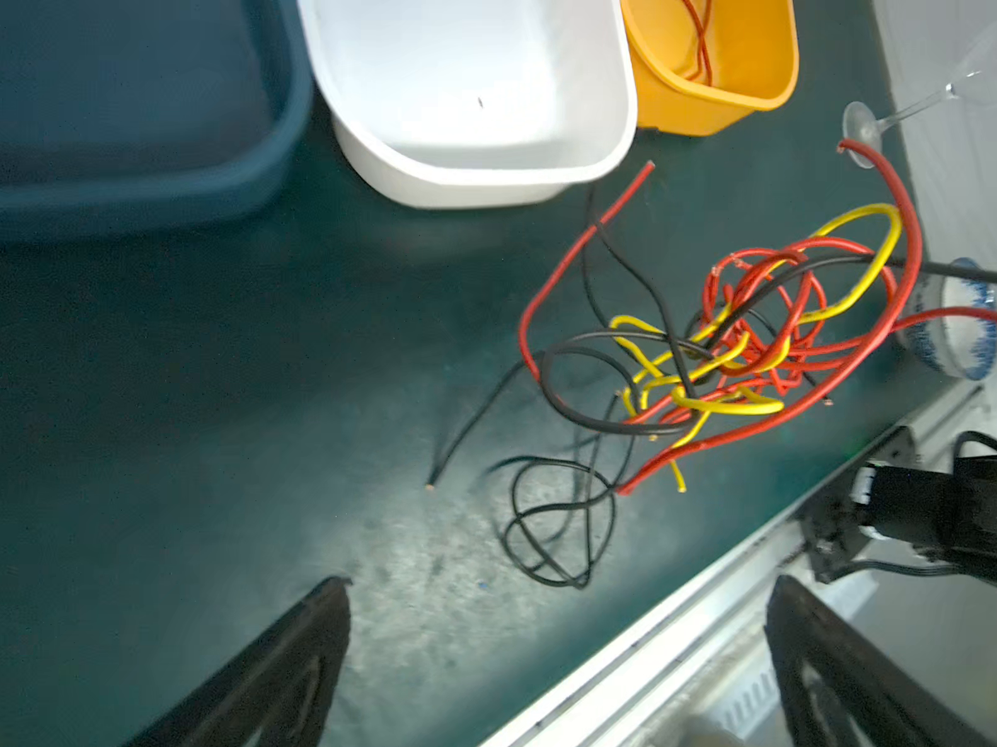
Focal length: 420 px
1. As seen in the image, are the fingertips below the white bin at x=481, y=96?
yes
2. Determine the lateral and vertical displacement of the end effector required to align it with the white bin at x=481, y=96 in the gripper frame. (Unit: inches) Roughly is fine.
2 inches to the left, then 4 inches up
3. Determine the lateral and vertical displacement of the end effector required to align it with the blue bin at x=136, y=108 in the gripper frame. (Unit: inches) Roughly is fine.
7 inches to the left, then 4 inches up
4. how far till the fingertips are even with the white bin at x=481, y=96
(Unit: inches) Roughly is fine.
10 inches
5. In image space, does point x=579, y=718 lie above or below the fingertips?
below
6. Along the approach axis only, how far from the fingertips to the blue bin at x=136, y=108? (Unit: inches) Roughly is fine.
6 inches
